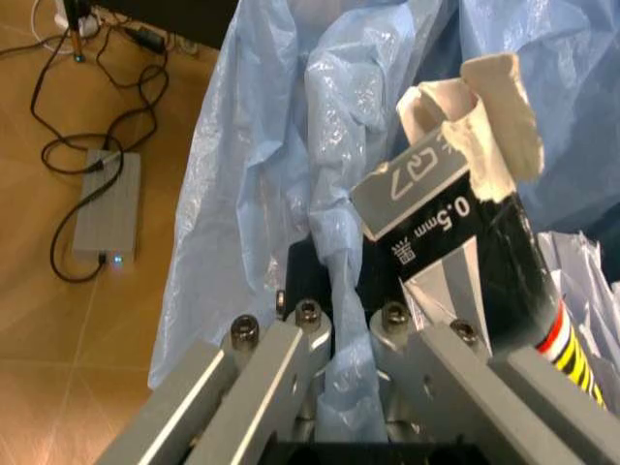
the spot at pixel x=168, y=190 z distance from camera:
96.0cm
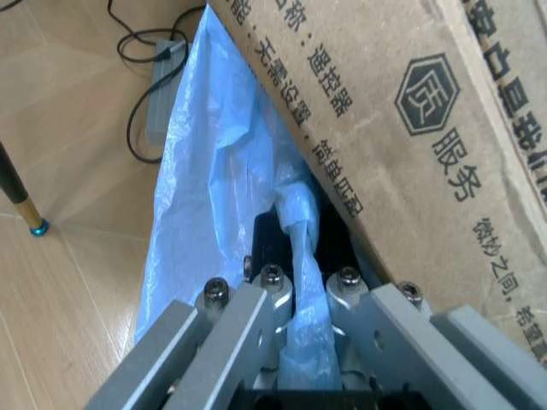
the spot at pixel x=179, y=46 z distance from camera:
78.3cm
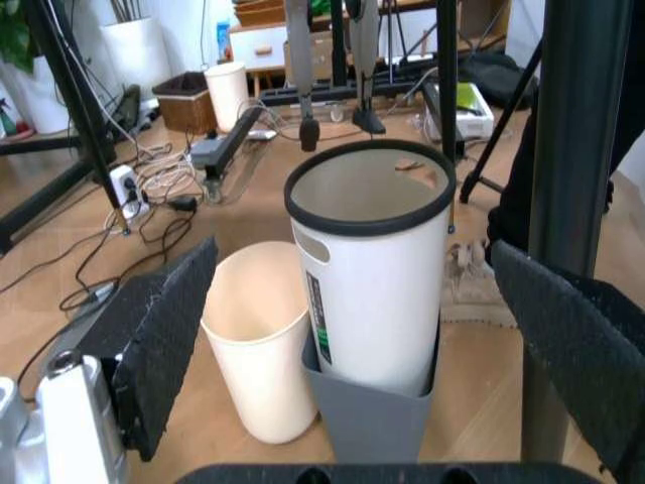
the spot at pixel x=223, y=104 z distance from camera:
190.3cm
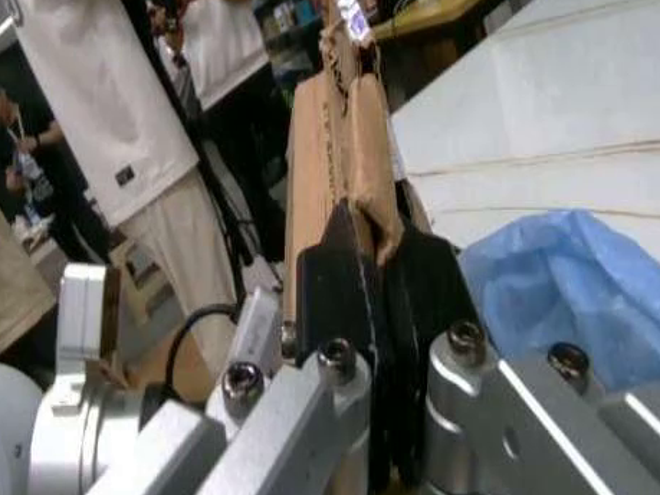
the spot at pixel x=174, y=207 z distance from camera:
127.0cm
